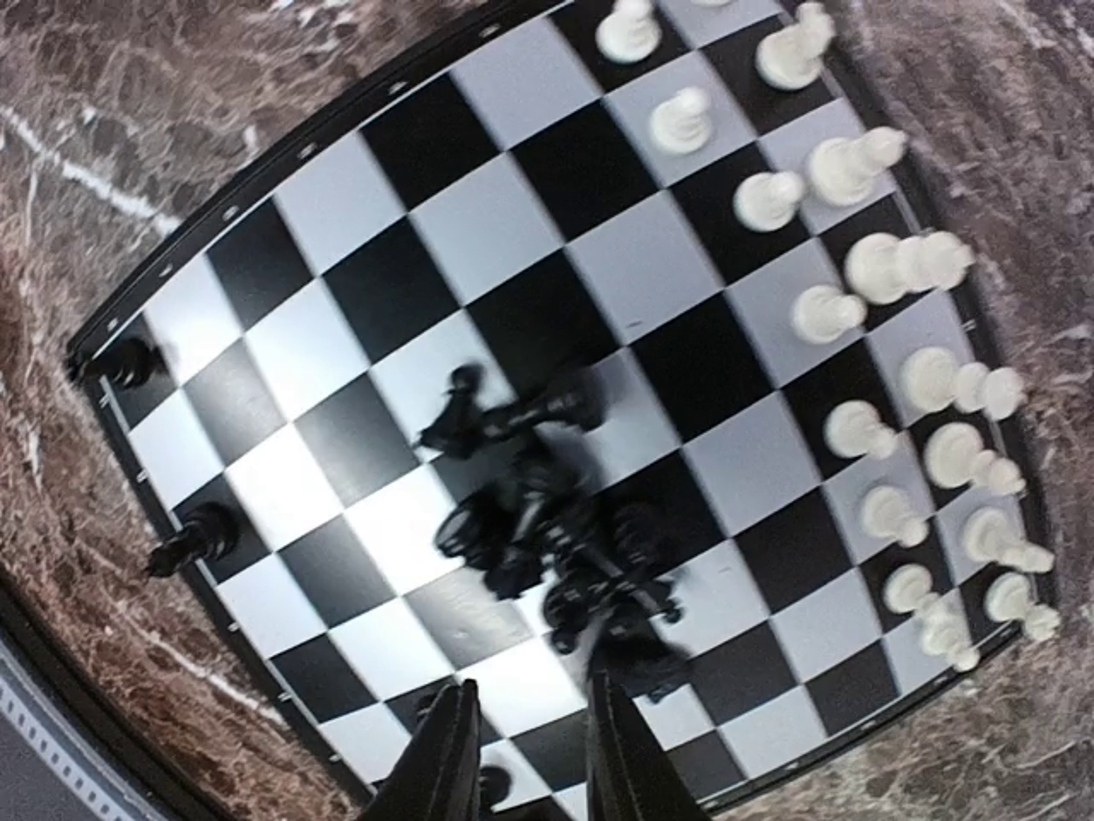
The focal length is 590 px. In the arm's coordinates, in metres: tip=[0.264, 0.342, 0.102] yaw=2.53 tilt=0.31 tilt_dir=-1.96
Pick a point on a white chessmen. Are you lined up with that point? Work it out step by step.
White chessmen: at (845, 166)
Where the gripper would land: (550, 571)
Error right in the picture ≈ 0.079 m
Error up in the picture ≈ 0.110 m
Picture right, in the arm's axes = (cos(yaw), sin(yaw)) = (cos(2.53), sin(2.53)) = (-0.819, 0.574)
Picture up, in the arm's axes = (-sin(yaw), cos(yaw)) = (-0.574, -0.819)
Move = error right × picture right + error up × picture up = 0.079 × (-0.819, 0.574) + 0.110 × (-0.574, -0.819) = (-0.128, -0.045) m
Target = tip + move = (0.264, 0.342) + (-0.128, -0.045) = (0.136, 0.297) m
Length of the move = √((-0.128)² + (-0.045)²) = 0.136 m
Lined up (within 0.02 m)? 0.136 ≥ 0.02, so no
